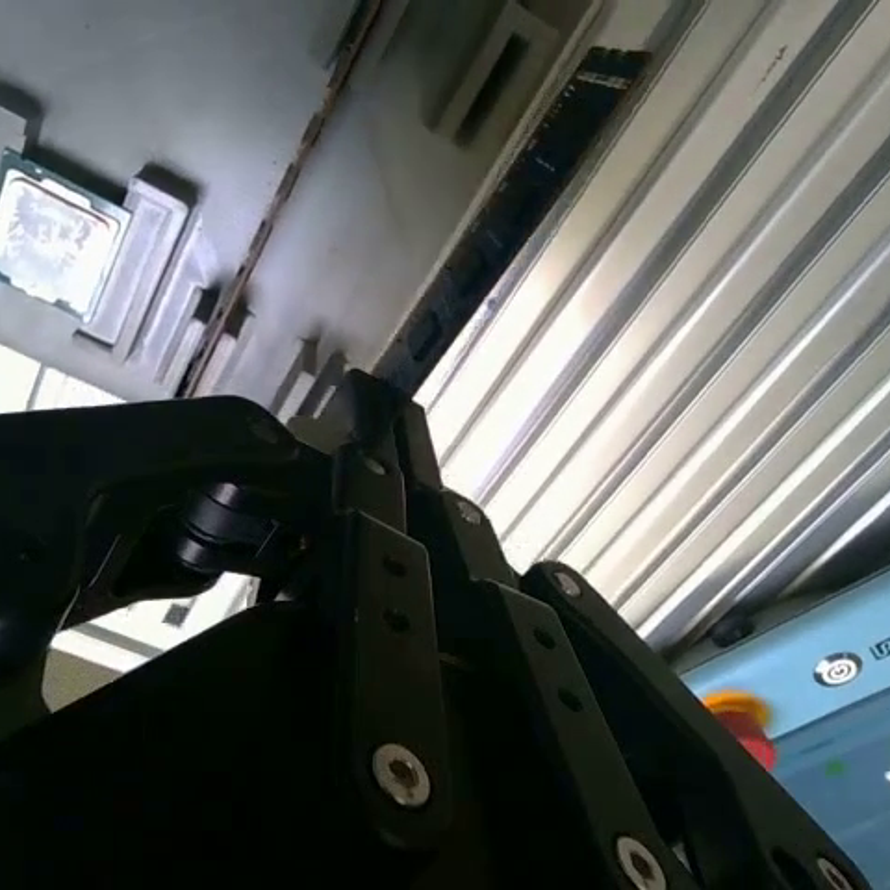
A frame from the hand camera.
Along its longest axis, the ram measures 7.6 centimeters.
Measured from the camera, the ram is 14.1 centimeters away.
